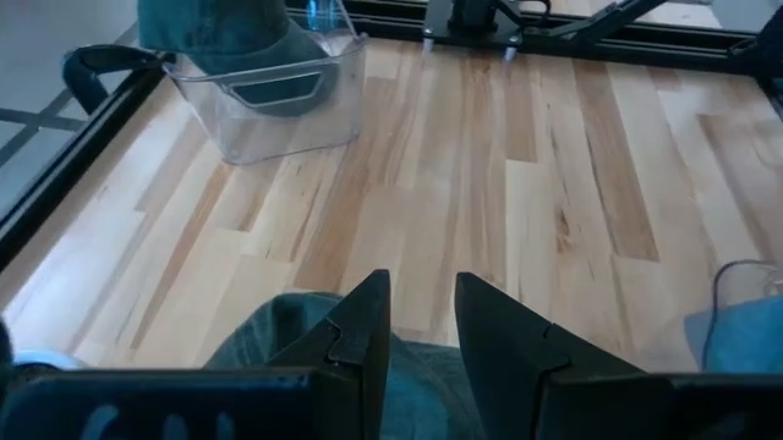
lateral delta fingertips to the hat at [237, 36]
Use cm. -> Estimate: 14.5 cm to the left.
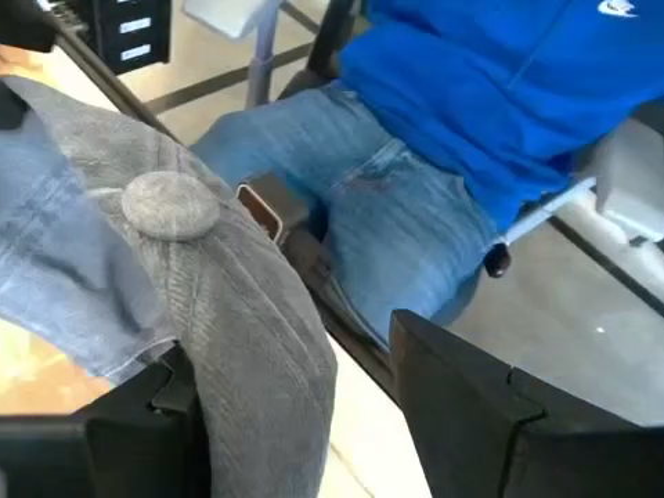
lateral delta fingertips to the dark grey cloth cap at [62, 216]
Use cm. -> Estimate: 7.5 cm to the left.
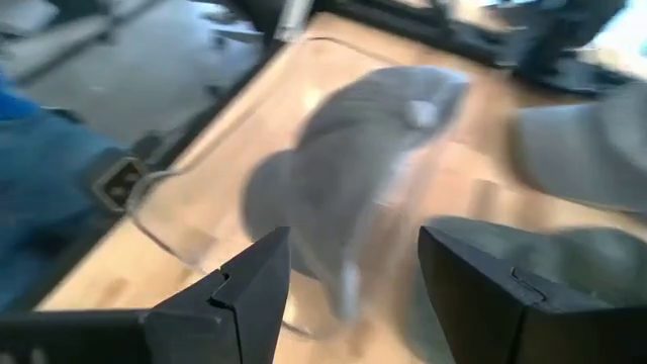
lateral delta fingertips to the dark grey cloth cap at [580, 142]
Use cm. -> Estimate: 28.1 cm to the right.
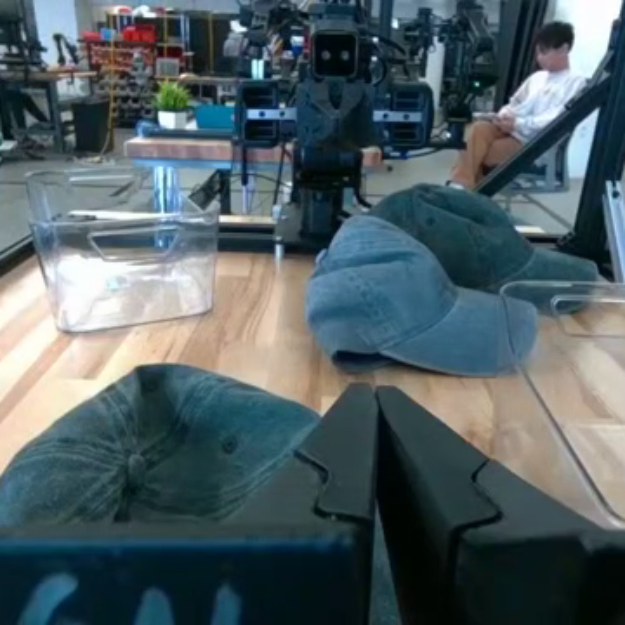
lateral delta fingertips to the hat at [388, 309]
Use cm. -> Estimate: 3.6 cm to the right.
